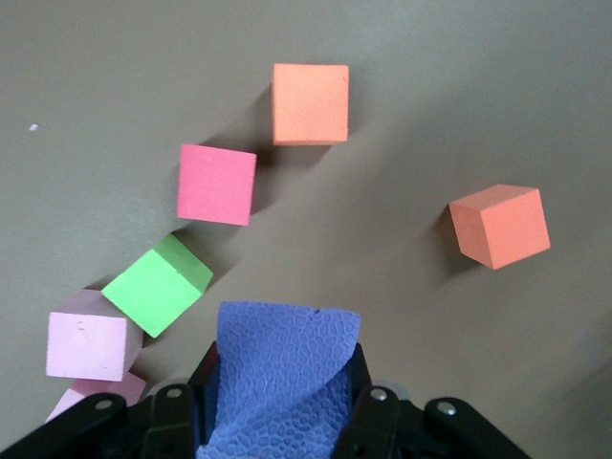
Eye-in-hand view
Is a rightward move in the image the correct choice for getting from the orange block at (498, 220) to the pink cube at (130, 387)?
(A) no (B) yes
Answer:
(A) no
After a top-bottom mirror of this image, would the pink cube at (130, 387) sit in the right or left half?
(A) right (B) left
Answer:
(B) left
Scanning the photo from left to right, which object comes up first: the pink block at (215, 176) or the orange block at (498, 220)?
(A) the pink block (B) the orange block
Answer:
(A) the pink block
